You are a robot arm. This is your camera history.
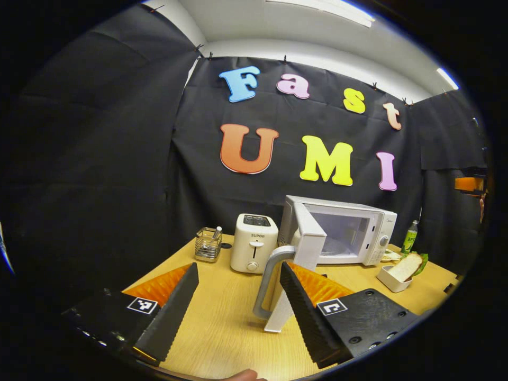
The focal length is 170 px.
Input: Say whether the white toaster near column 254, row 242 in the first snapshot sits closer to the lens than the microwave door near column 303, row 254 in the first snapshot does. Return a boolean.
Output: false
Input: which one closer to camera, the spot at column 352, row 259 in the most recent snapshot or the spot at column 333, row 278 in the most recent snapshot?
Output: spot at column 333, row 278 in the most recent snapshot
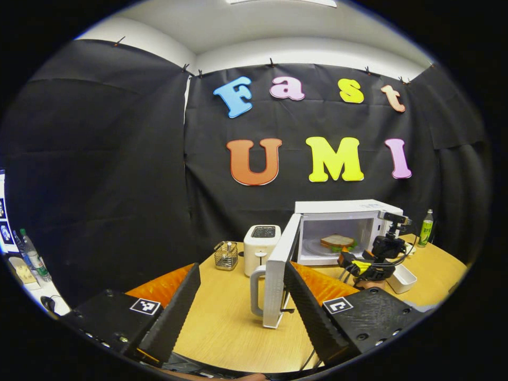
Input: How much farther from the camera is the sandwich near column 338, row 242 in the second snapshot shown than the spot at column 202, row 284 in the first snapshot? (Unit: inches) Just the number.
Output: 9.7
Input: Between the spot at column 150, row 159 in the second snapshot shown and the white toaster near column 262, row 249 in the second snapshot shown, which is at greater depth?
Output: spot at column 150, row 159 in the second snapshot shown
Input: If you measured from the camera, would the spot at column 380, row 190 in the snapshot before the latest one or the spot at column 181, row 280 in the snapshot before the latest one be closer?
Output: spot at column 181, row 280 in the snapshot before the latest one
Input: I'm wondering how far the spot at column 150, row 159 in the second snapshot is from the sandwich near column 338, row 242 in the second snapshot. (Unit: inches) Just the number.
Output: 38.7
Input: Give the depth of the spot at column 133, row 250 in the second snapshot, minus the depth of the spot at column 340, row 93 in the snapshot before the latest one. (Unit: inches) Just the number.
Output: -11.5
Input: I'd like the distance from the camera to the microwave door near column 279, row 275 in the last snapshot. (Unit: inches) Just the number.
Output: 9.0
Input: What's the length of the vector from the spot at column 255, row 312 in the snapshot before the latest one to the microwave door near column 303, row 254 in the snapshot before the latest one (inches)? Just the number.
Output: 6.8
